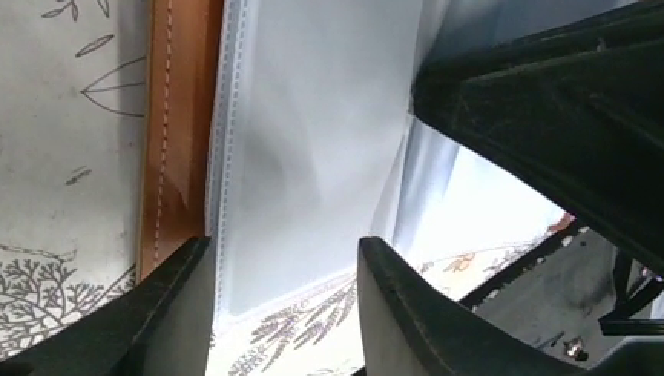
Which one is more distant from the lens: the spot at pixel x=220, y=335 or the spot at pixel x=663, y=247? spot at pixel x=220, y=335
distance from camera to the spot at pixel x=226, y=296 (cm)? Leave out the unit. 16.7
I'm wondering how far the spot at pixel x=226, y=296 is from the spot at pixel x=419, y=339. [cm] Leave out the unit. 8.9
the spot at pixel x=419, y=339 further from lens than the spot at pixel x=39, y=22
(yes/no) No
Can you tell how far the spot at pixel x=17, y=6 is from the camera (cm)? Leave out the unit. 11.0
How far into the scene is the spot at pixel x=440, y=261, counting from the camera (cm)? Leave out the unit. 22.9
